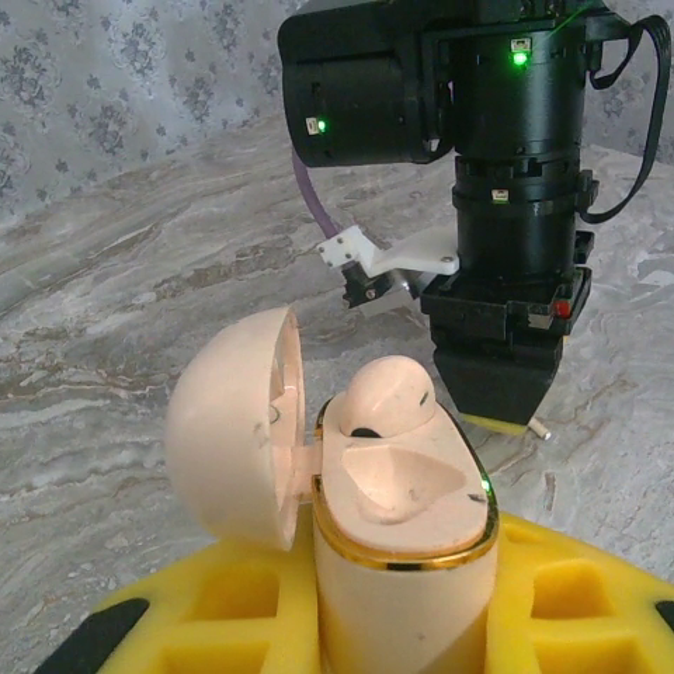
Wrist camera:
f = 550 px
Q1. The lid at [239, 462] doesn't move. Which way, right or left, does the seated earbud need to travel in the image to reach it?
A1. Left.

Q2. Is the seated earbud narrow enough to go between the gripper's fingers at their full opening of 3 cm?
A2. Yes.

